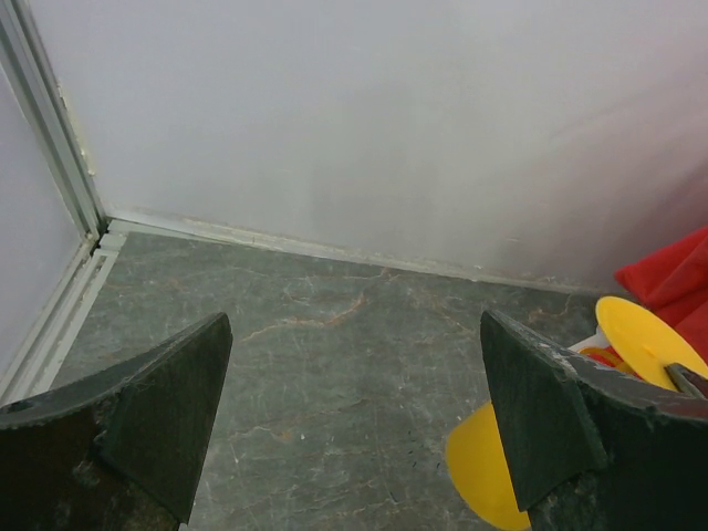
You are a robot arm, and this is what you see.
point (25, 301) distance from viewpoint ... 528 millimeters
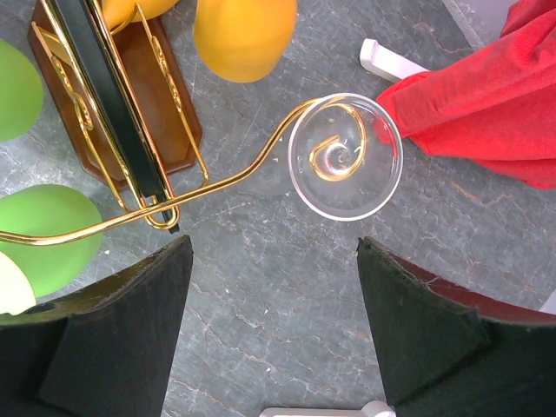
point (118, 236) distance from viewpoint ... 391 millimeters
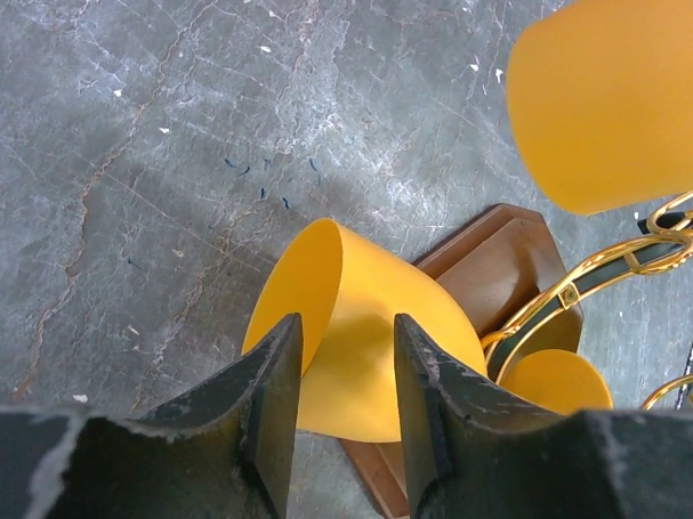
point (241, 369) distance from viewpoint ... 96 millimeters
